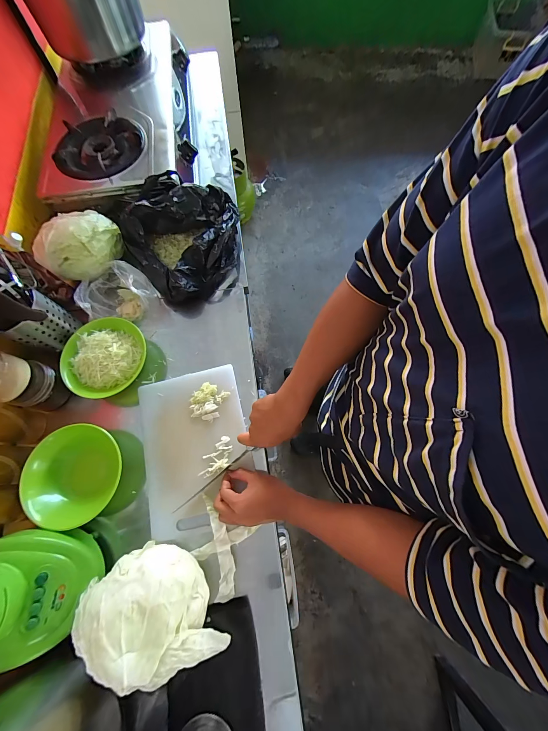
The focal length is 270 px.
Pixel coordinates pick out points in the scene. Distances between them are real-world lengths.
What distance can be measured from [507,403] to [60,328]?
0.71 m

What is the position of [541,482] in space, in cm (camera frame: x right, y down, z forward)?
(16.1, 7.0, 16.4)

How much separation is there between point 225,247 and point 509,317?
1.995ft

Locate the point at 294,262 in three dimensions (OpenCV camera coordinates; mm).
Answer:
(116, -596, 1582)

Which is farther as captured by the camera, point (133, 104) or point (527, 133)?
point (133, 104)

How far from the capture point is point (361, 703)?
39.40 inches

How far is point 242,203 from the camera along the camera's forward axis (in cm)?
151.3

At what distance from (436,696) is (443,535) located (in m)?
1.30

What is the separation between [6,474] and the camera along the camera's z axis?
0.48 metres

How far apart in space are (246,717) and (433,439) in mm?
542

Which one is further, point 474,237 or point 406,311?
point 406,311

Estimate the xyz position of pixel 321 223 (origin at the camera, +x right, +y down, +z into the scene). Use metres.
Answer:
(0.290, -0.866, 1.664)

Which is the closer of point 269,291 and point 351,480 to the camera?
point 351,480

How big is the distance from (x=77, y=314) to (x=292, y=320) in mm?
1005

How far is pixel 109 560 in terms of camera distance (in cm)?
49.6

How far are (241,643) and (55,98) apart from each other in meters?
1.38

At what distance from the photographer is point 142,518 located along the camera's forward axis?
74.9 cm

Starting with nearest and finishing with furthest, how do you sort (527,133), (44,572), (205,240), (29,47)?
1. (527,133)
2. (44,572)
3. (205,240)
4. (29,47)

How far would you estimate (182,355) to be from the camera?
2.015 feet

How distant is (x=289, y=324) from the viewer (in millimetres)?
1479

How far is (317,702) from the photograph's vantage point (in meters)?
1.00

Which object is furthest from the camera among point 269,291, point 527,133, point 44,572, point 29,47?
point 269,291

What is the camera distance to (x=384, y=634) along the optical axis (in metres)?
1.07
